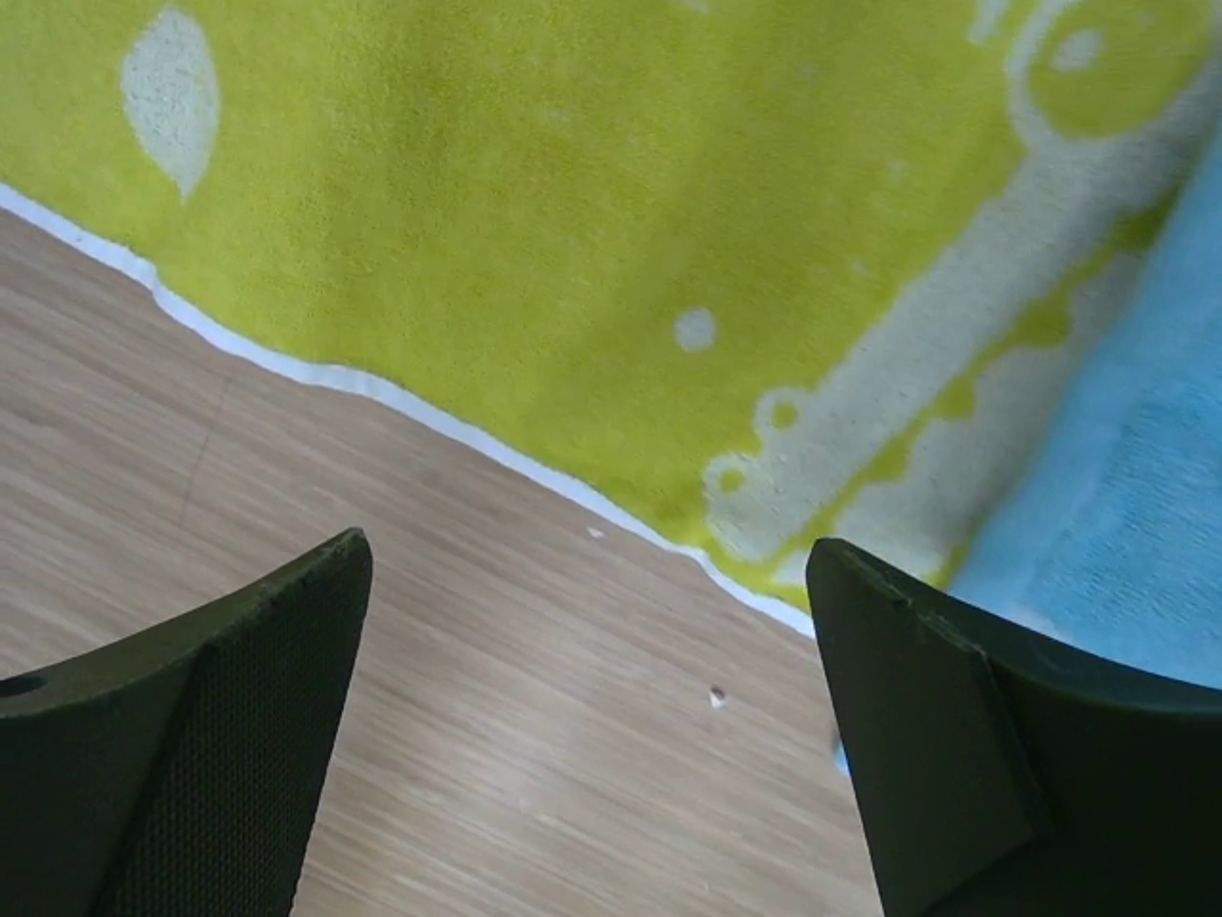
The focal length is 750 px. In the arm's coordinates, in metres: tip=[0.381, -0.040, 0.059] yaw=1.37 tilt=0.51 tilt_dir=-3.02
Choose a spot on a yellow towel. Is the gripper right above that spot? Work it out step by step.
Yellow towel: pixel (573, 230)
Going straight down, the gripper lands at: (627, 468)
Offset right in the image ≈ -0.013 m
Offset up in the image ≈ 0.058 m
Image right, in the arm's axes = (cos(yaw), sin(yaw)) = (cos(1.37), sin(1.37)) = (0.199, 0.980)
Image up, in the arm's axes = (-sin(yaw), cos(yaw)) = (-0.980, 0.199)
Move = offset right × image right + offset up × image up = -0.013 × (0.199, 0.980) + 0.058 × (-0.980, 0.199) = (-0.059, -0.001) m
Goal = tip + move = (0.381, -0.040) + (-0.059, -0.001) = (0.322, -0.041) m
Length of the move = √((-0.059)² + (-0.001)²) = 0.059 m
Lined up (within 0.02 m)? 0.059 ≥ 0.02, so no
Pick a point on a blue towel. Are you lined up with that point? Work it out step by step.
Blue towel: pixel (1127, 497)
Going straight down, the gripper lands at: (627, 468)
Offset right in the image ≈ 0.104 m
Offset up in the image ≈ 0.011 m (measured parallel to the ground, though from here the point appears below the landing spot)
Image right, in the arm's axes = (cos(yaw), sin(yaw)) = (cos(1.37), sin(1.37)) = (0.199, 0.980)
Image up, in the arm's axes = (-sin(yaw), cos(yaw)) = (-0.980, 0.199)
Move = offset right × image right + offset up × image up = 0.104 × (0.199, 0.980) + 0.011 × (-0.980, 0.199) = (0.010, 0.104) m
Goal = tip + move = (0.381, -0.040) + (0.010, 0.104) = (0.391, 0.064) m
Length of the move = √(0.010² + 0.104²) = 0.104 m
Lined up (within 0.02 m)? 0.104 ≥ 0.02, so no
